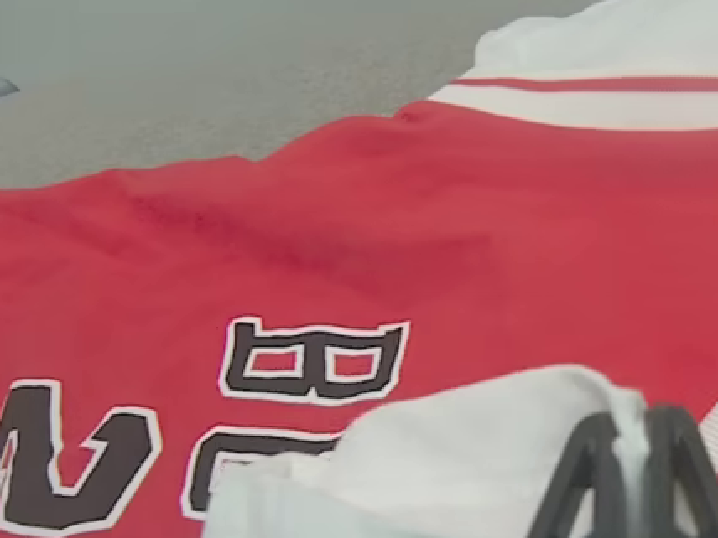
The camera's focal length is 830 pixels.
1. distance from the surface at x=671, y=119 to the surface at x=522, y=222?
Best guess: 0.045 m.
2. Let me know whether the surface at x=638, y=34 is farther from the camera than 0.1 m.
Yes
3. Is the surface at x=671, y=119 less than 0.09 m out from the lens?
No
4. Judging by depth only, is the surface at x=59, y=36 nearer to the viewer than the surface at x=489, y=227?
No
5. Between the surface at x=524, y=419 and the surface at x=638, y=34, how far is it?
0.146 m or so.
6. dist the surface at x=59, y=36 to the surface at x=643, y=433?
Just about 1.002 m.
